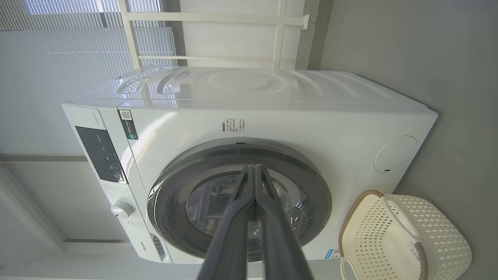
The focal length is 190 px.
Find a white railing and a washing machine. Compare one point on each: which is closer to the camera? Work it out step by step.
White railing: pixel (281, 20), depth ≈ 89.3 cm
Washing machine: pixel (173, 125), depth ≈ 36.6 cm
Compare the depths: 36.6 < 89.3
Closer: washing machine
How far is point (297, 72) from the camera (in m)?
0.625
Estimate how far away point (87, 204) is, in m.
1.409
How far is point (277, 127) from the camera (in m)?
0.375
